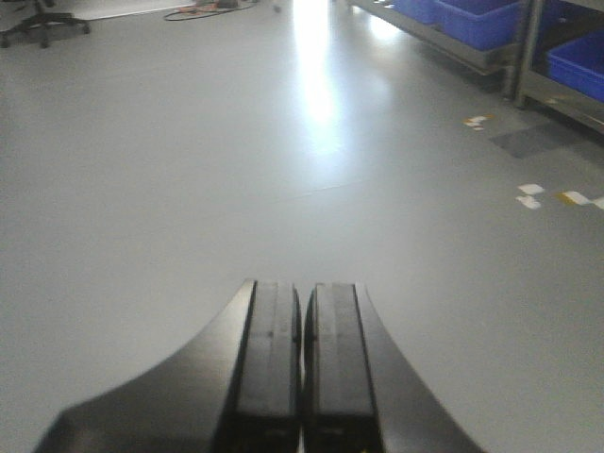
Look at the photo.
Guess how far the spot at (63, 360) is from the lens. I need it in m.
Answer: 1.217 meters.
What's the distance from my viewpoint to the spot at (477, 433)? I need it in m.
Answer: 0.979 meters.
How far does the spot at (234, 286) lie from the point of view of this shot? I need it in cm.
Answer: 138.3 centimeters.
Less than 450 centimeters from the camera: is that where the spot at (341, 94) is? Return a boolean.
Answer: True
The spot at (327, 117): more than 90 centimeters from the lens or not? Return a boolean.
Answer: True
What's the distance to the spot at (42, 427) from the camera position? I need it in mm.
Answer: 1070 millimeters.
